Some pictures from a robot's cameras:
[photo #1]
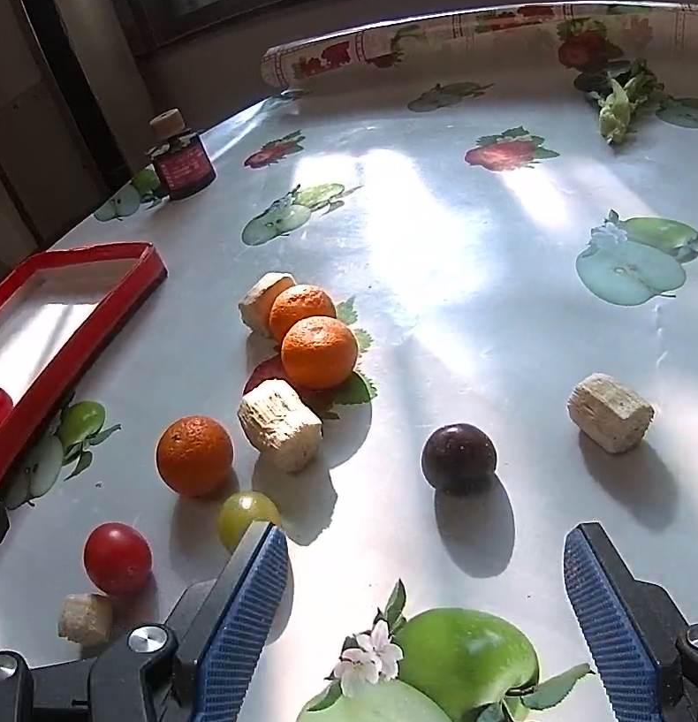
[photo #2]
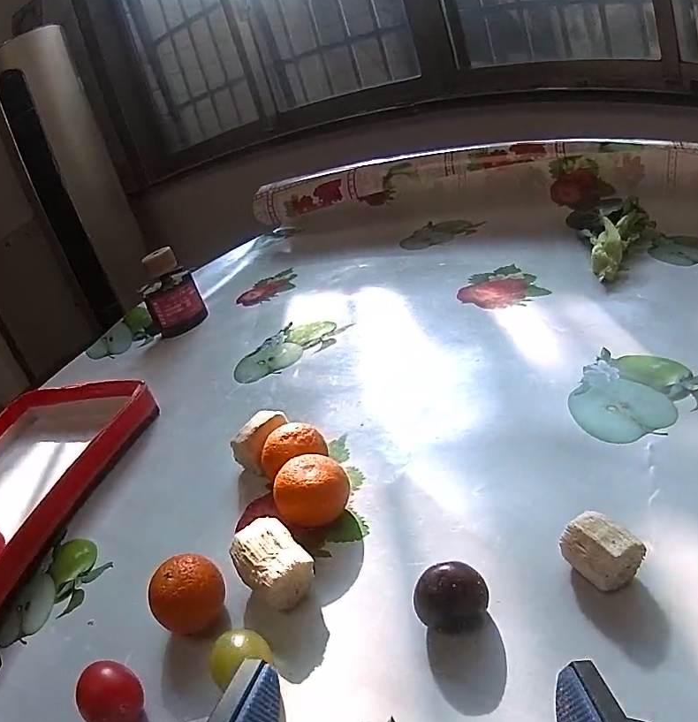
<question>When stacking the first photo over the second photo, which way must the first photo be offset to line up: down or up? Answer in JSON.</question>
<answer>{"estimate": "down"}</answer>
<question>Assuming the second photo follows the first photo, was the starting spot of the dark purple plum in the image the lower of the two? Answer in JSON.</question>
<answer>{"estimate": "no"}</answer>
